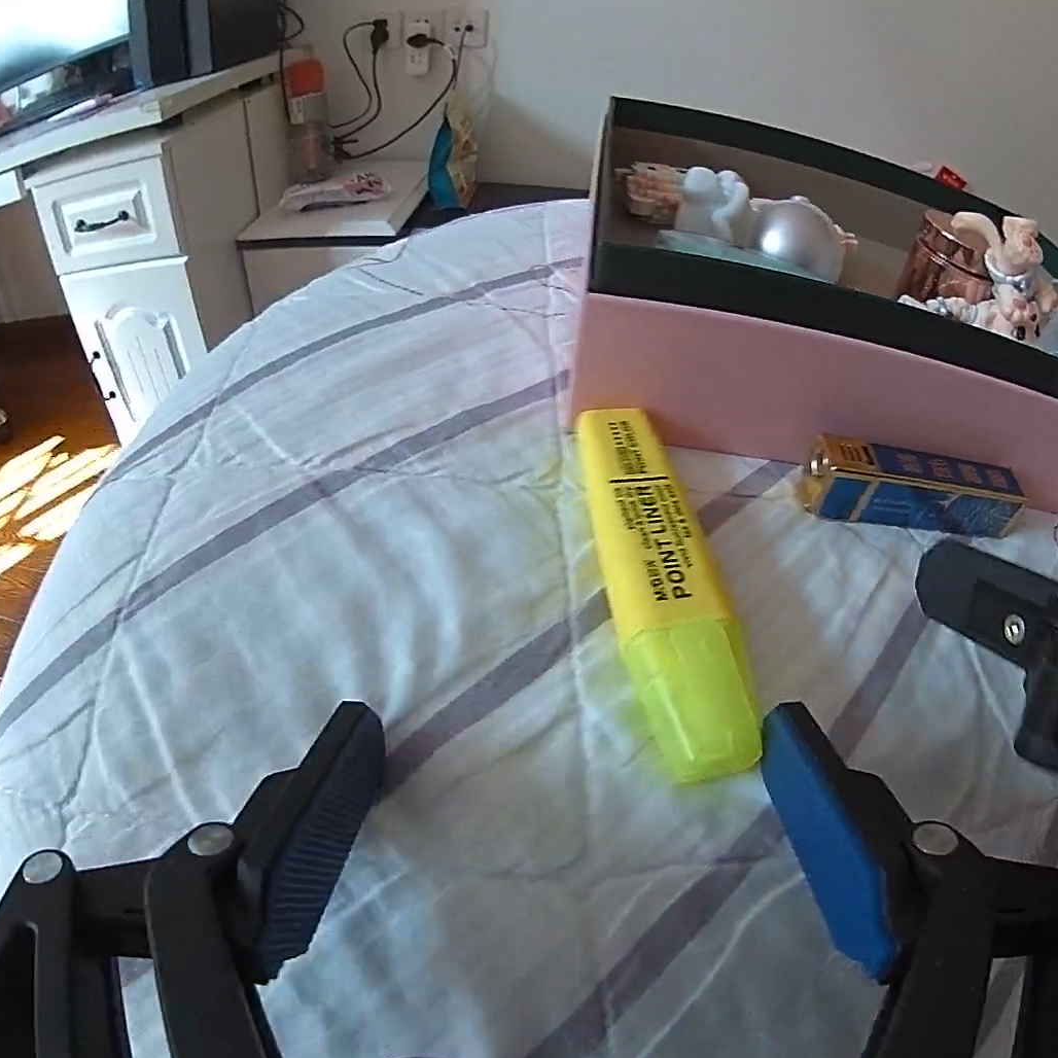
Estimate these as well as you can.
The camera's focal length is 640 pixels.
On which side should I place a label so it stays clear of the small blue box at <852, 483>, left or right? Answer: left
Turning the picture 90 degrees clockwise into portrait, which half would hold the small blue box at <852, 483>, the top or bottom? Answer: bottom
